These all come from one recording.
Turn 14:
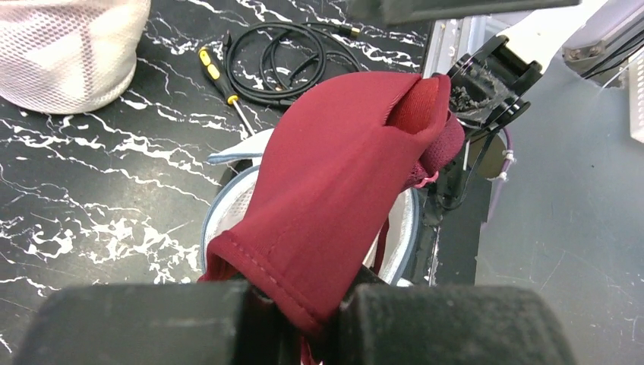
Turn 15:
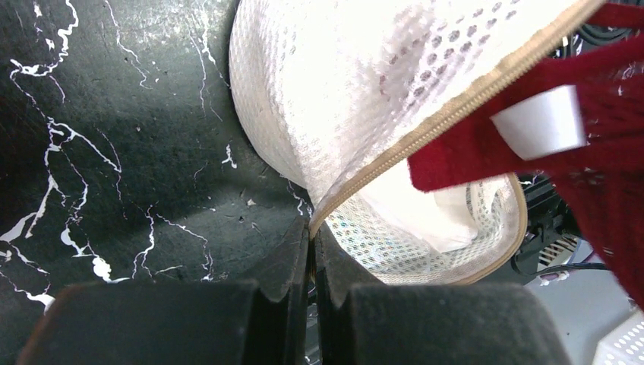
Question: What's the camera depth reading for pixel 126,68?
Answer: Pixel 126,68 sits about 0.175 m away.

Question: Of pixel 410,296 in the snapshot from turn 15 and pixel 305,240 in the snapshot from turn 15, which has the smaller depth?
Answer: The nearer one is pixel 410,296 in the snapshot from turn 15.

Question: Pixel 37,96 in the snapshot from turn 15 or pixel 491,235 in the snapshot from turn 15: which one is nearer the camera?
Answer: It looks like pixel 37,96 in the snapshot from turn 15 is nearer.

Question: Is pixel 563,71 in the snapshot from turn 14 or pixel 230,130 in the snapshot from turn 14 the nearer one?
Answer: Going with pixel 230,130 in the snapshot from turn 14.

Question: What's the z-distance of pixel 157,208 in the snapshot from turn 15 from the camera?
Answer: I'd say 0.201 m.

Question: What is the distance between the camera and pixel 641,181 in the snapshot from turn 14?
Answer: About 0.503 m.

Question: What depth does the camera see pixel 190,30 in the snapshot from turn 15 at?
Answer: 0.183 m, roughly.

